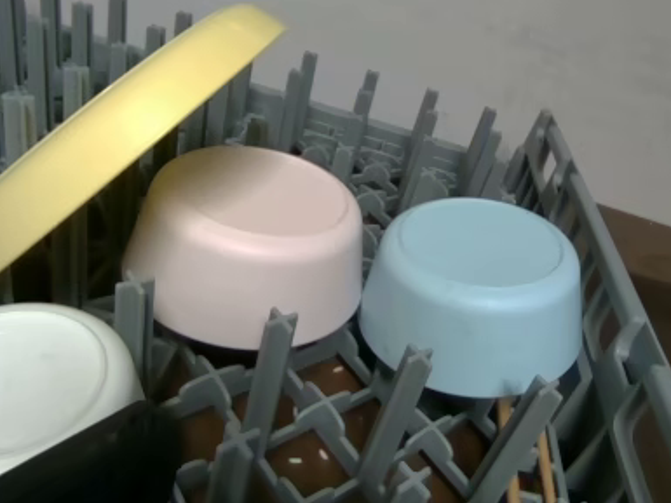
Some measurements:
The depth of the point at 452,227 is 0.278 meters.
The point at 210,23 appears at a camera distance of 0.222 meters.
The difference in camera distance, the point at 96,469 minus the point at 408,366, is -0.127 meters.
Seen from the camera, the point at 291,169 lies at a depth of 0.299 meters.
